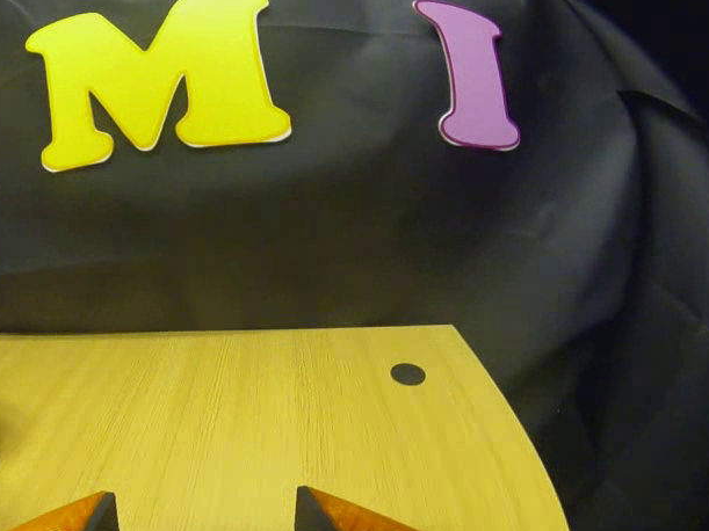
Query: How far is the point at (371,103) to the point at (131,122) (millimetres)?
Result: 315 mm
Query: How far is the point at (175,324) to the point at (140,307) (millimetres)?
Result: 66 mm
Query: How far is the point at (482,442) to the point at (137,372) (millimetres)?
Result: 505 mm
Query: How far is the point at (482,442) from me, looking through this camera (millimetres)?
Result: 421 mm
Query: The point at (175,324) is it farther from camera than the point at (303,470)? Return a boolean.
Result: true
